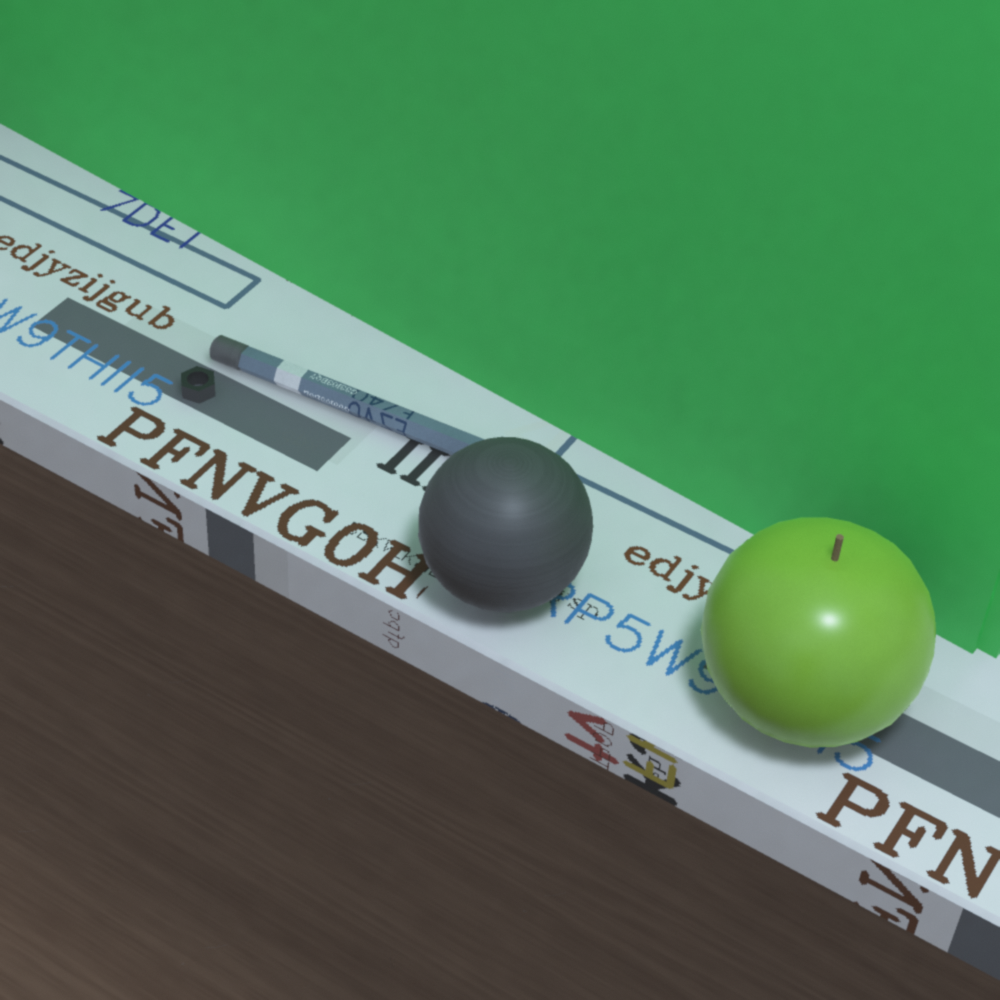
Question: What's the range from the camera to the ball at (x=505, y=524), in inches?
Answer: 28.3 in

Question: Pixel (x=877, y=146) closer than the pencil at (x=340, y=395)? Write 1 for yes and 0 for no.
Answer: 1

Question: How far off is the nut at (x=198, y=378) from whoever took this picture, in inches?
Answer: 32.9 in

